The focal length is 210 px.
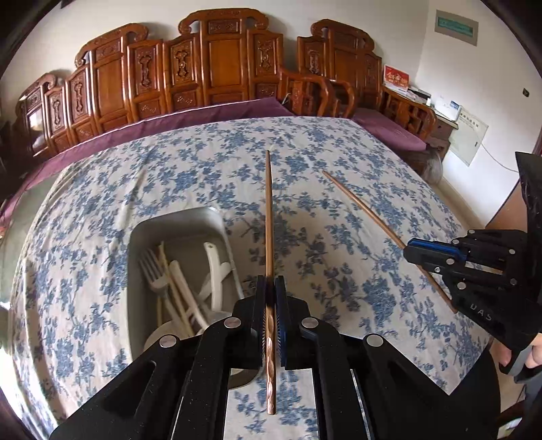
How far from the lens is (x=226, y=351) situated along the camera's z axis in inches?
2.53

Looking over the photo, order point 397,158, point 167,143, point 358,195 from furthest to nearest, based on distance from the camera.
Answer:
point 397,158 > point 167,143 > point 358,195

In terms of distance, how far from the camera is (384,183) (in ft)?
1.363

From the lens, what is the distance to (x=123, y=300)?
0.216m

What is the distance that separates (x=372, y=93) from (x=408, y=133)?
0.500 m

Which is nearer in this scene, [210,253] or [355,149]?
[210,253]

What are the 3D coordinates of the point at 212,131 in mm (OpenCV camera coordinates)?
(-162, -274, 517)

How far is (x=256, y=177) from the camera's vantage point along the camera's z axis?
0.388m

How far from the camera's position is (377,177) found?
42.8 cm

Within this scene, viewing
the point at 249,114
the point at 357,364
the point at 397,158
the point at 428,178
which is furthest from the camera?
the point at 428,178

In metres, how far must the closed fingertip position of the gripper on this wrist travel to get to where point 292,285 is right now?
0.131

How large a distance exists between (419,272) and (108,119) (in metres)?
1.532

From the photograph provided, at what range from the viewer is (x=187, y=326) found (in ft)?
0.654

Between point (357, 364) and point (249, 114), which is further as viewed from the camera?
point (249, 114)

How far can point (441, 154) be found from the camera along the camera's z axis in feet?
4.057

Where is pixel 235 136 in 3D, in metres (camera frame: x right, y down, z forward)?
(-0.090, -0.243, 0.498)

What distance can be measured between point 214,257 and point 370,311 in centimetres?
20.9

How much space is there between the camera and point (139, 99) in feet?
2.764

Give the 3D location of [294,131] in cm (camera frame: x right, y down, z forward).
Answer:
(6.9, -28.3, 54.3)

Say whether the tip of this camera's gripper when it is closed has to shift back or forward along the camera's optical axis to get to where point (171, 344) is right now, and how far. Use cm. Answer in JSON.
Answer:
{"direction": "back", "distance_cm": 6.7}

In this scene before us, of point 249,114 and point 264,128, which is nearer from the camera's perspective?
point 264,128

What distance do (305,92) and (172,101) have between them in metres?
0.741

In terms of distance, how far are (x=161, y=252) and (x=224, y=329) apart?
0.738 ft

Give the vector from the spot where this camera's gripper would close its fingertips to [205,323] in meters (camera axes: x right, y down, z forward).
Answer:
(-0.066, 0.060, 0.060)

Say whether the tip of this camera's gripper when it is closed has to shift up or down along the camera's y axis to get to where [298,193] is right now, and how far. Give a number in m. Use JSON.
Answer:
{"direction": "up", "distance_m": 0.101}

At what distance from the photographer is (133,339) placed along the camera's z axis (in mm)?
148

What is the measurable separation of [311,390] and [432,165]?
72.94 inches
